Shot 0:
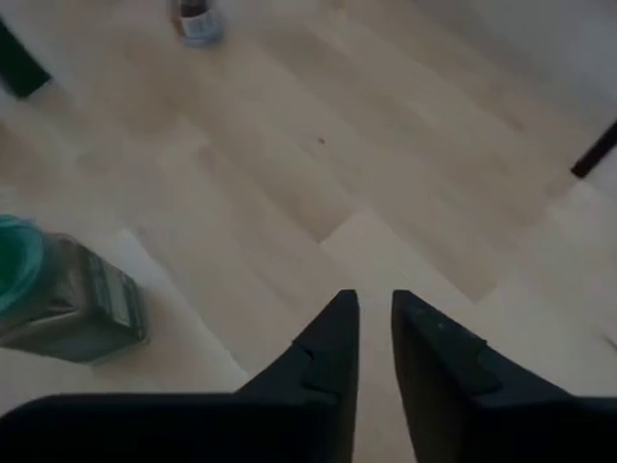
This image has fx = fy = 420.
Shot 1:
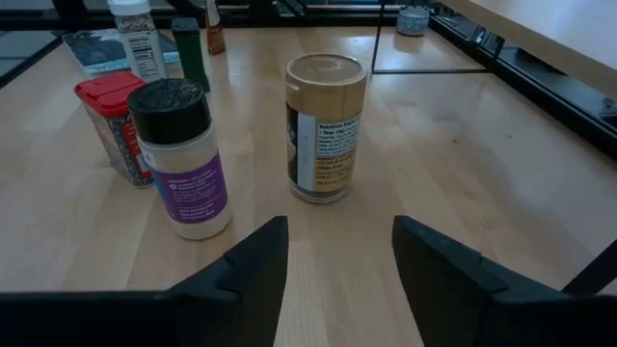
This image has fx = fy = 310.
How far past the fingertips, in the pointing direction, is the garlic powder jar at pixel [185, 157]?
8.1 cm
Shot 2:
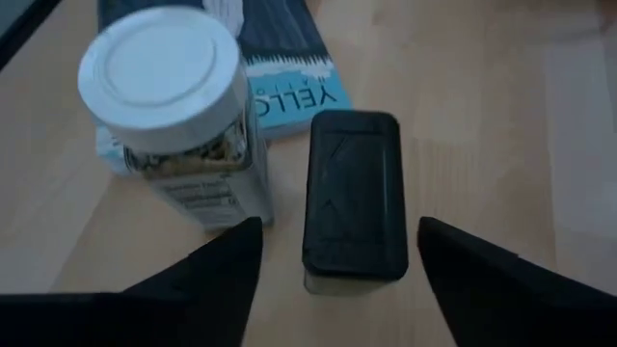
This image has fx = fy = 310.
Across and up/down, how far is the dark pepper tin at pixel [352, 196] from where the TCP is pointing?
0.2 cm right, 1.6 cm up
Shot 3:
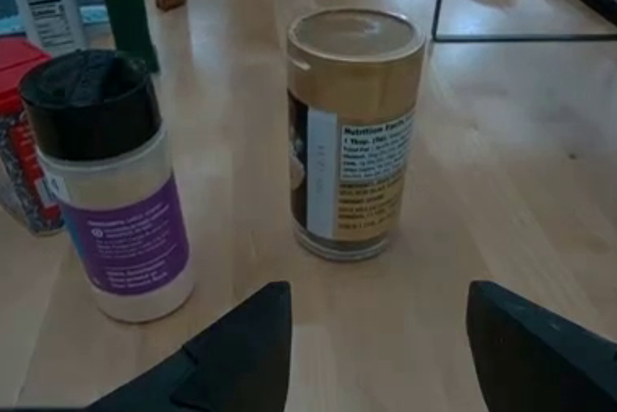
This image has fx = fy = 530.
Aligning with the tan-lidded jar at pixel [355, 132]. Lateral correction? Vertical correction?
0.0 cm left, 0.7 cm up
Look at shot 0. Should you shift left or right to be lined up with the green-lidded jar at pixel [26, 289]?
left
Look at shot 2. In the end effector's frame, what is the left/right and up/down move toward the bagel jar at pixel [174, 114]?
4.6 cm left, 4.2 cm up
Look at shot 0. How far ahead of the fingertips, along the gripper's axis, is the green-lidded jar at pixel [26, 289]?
4.5 cm
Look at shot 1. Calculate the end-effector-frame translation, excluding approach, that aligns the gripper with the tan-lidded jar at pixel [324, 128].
0.2 cm left, 0.7 cm up
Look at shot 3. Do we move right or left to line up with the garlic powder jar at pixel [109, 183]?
left
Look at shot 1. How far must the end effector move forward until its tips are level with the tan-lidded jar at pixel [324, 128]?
12.6 cm
